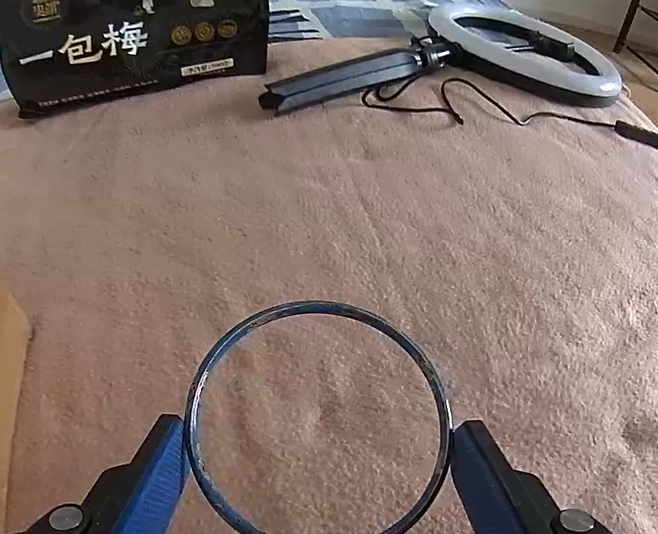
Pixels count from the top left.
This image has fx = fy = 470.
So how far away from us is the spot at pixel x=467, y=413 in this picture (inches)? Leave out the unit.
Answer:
8.6
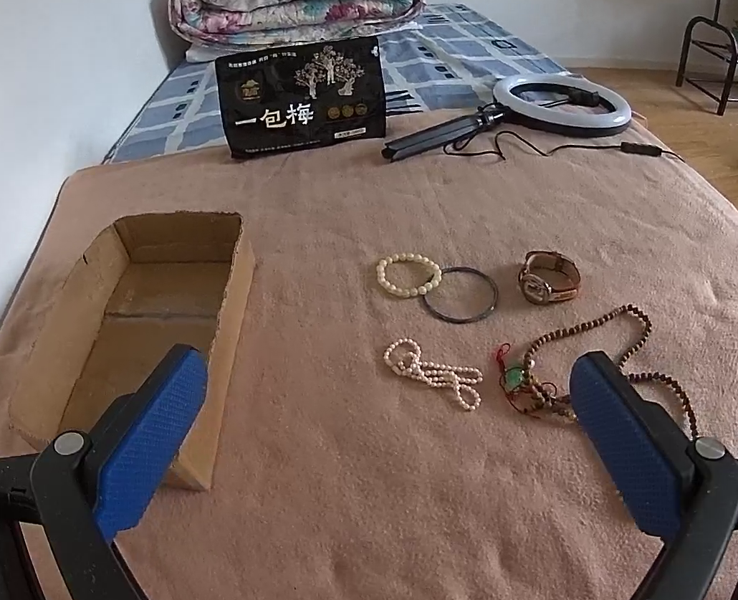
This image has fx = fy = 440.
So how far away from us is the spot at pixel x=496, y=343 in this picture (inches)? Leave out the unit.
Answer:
14.5
